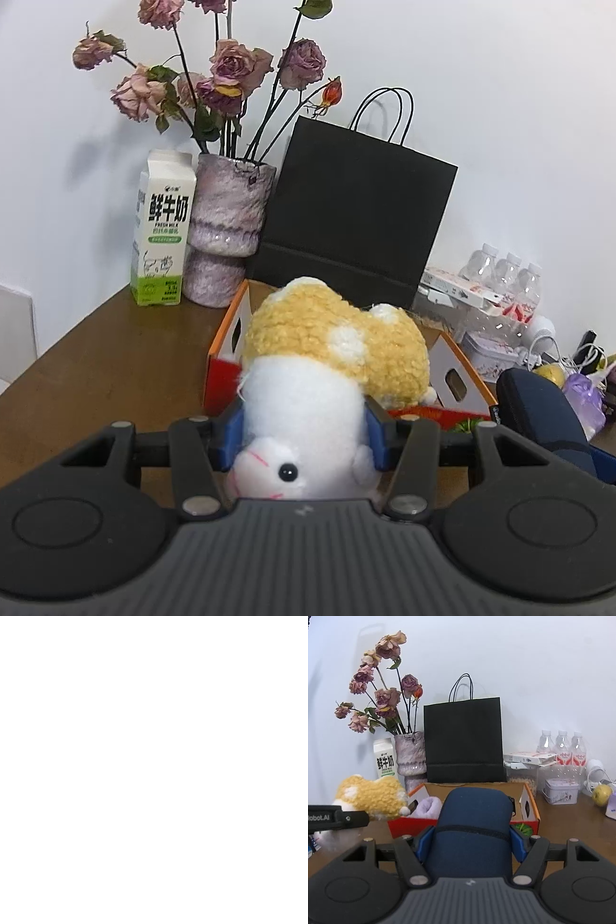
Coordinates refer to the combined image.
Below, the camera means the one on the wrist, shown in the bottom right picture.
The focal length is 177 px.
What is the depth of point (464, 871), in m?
0.097
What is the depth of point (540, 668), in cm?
48.9
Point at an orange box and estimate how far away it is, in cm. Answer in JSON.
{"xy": [532, 805], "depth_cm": 36.9}
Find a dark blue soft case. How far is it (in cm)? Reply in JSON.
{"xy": [474, 824], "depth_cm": 12.2}
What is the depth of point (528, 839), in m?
0.101
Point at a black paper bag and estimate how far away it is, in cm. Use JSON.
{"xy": [465, 741], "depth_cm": 52.5}
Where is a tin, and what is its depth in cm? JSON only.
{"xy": [562, 791], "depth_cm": 49.1}
